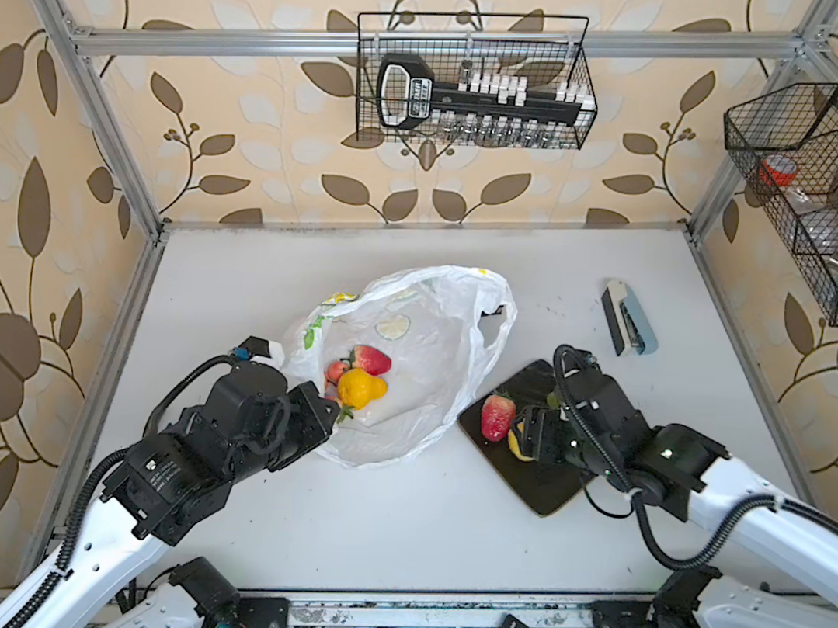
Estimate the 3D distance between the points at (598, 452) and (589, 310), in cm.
54.9
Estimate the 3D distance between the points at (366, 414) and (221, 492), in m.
0.460
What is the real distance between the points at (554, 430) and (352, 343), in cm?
41.2
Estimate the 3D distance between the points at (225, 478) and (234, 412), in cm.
6.3
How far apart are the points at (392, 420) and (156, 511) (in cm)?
49.1
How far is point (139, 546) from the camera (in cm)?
45.5
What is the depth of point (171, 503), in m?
0.470
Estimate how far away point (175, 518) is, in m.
0.473
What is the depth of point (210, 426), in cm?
52.1
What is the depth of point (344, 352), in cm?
101.1
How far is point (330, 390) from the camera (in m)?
0.962
